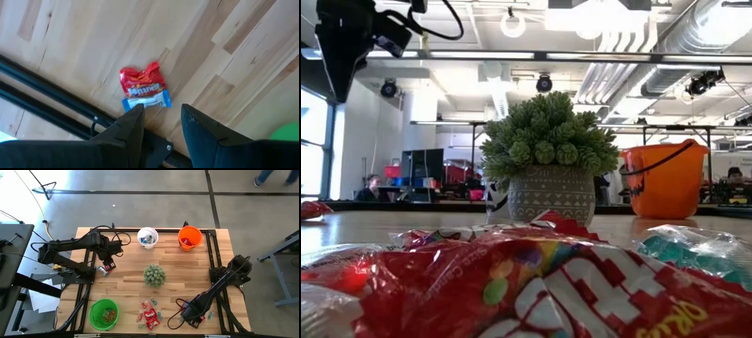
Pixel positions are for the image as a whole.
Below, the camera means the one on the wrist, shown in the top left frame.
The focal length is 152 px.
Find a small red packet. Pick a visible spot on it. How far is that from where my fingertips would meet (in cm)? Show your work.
Where the fingertips would meet: pixel (164, 111), depth ≈ 11.0 cm
Small red packet: pixel (141, 86), depth ≈ 26.1 cm
Ahead = object depth − fingertip depth = 26.1 − 11.0 = 15.1 cm
Right of the fingertips ≈ -2.6 cm
Down from the fingertips ≈ -1.8 cm
Straight-line distance = √(ahead² + right² + down²) = √(15.1² + (-2.6)² + (-1.8)²) = 15.4 cm
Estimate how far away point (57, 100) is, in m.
0.29
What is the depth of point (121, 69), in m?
0.27
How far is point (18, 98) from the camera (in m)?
0.30
